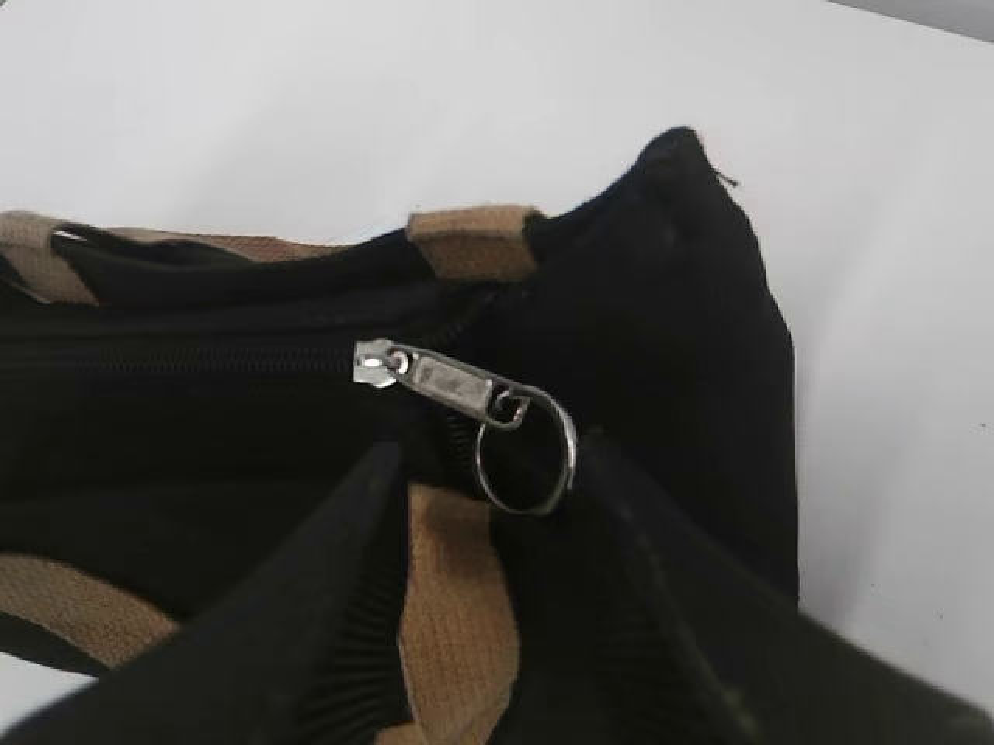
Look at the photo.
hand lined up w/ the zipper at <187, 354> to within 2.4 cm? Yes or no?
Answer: no
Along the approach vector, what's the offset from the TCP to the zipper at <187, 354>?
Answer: ~0.029 m
